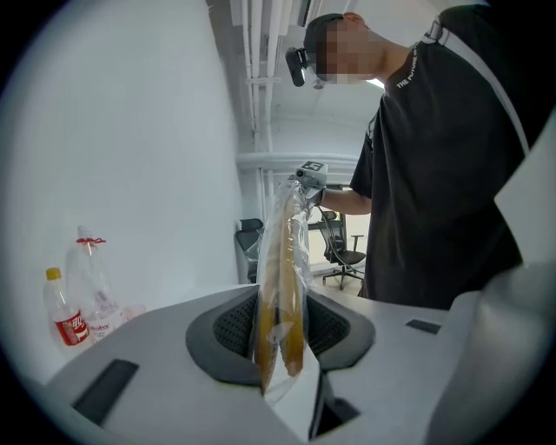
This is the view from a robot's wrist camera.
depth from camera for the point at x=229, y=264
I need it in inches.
~48 in
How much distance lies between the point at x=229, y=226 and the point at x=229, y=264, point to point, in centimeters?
~40 cm
